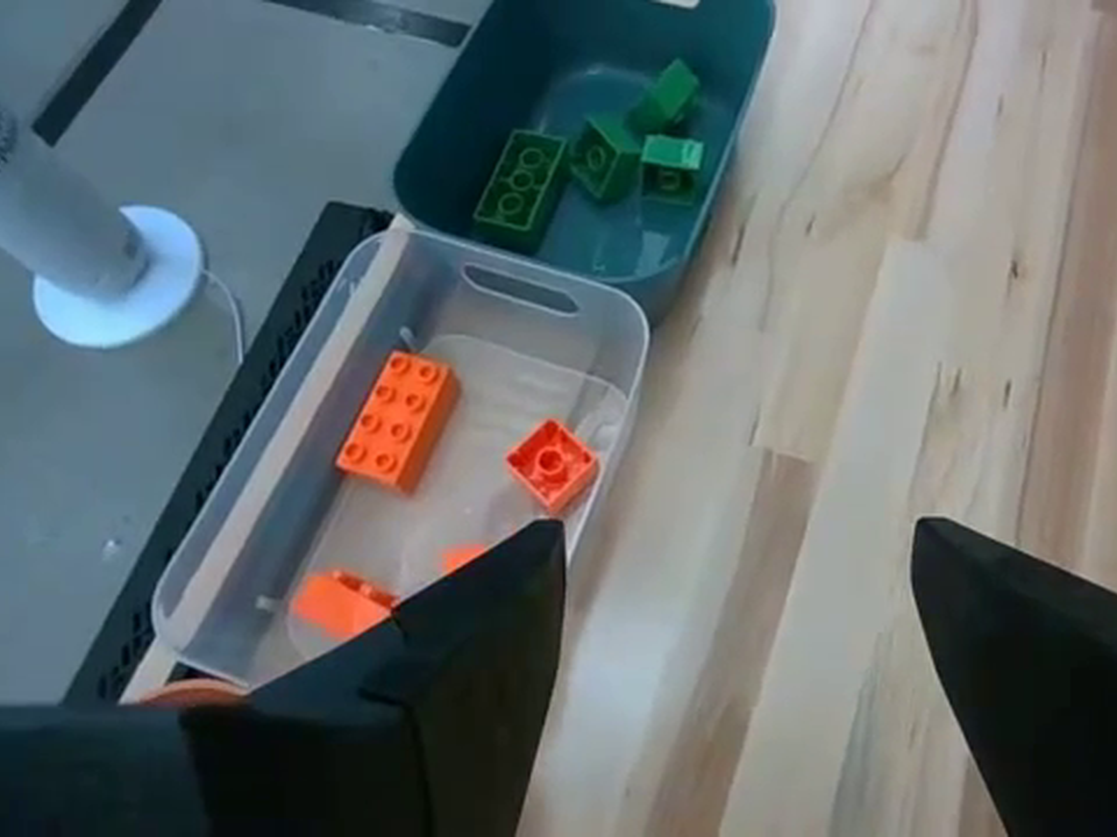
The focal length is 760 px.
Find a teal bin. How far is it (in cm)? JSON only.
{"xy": [559, 61], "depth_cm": 46.0}
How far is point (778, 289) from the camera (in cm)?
42.0
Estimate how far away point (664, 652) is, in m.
0.349
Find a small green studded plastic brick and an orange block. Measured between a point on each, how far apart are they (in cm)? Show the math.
Small green studded plastic brick: at (606, 149), depth ≈ 41.4 cm
Orange block: at (415, 391), depth ≈ 36.9 cm
Difference across the image ≈ 16.2 cm
Depth difference = 41.4 - 36.9 = 4.5 cm
Total distance = sqrt(difference across the image^2 + depth difference^2) = sqrt(16.2^2 + 4.5^2) = 16.8 cm
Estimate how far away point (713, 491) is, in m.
0.377
